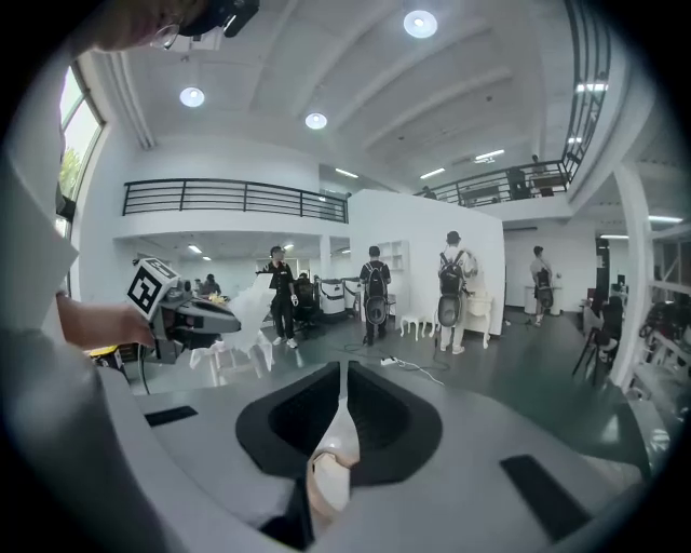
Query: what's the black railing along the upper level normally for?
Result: it keeps people from falling off the upper level.
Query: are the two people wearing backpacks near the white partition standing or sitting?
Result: they're both standing.
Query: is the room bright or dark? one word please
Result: bright
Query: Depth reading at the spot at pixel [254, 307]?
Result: about 0.30 metres
